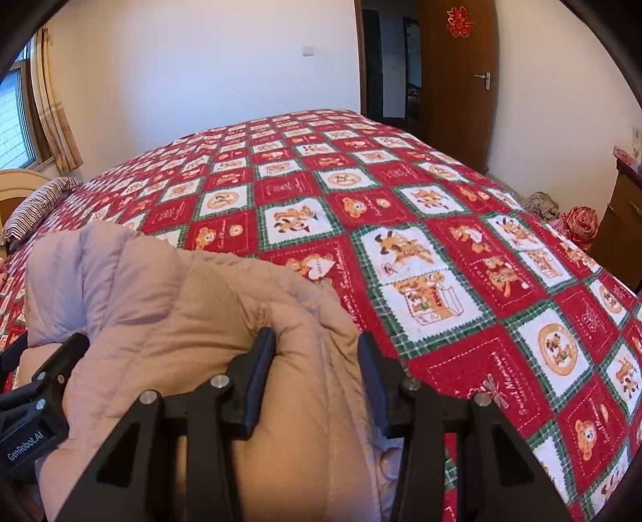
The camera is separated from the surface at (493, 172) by 130.9 centimeters.
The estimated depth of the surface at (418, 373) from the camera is 15.1 centimeters.
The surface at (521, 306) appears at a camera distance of 17.1 centimeters.
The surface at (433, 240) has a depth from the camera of 24.8 centimeters.
